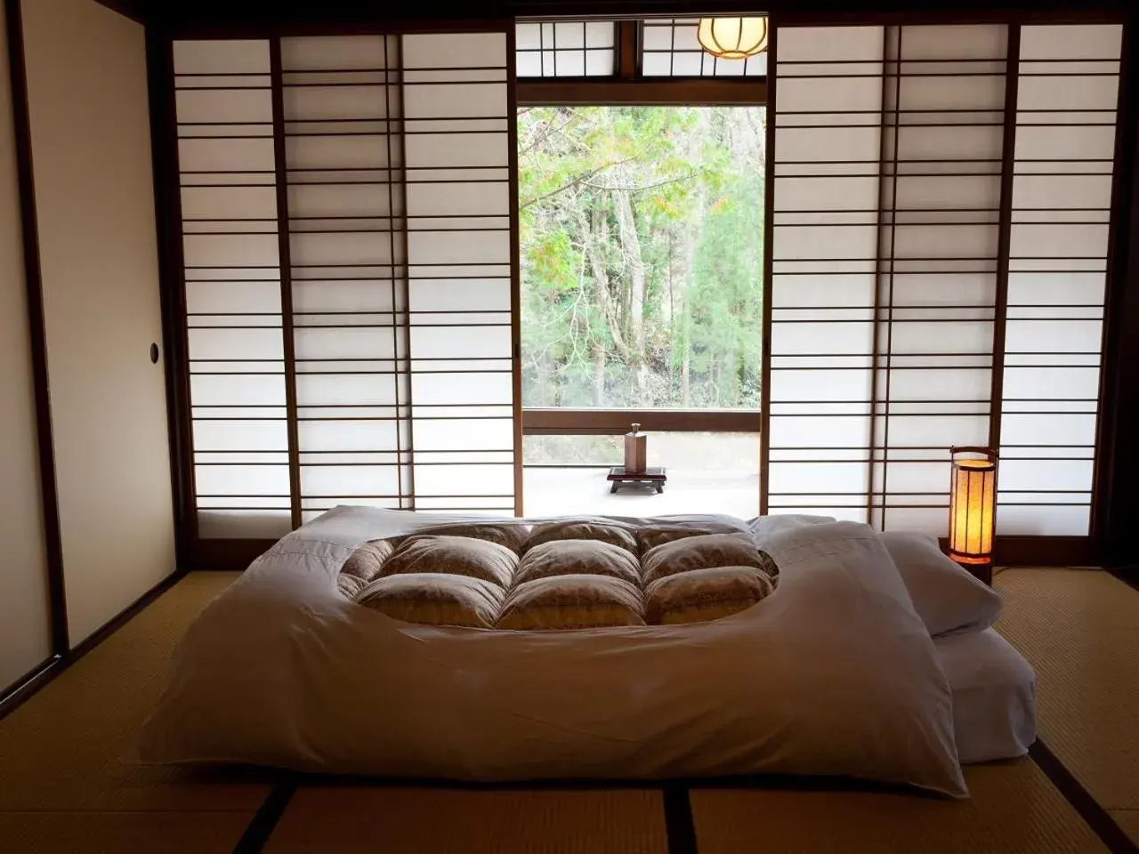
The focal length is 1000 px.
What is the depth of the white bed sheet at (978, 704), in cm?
266.8
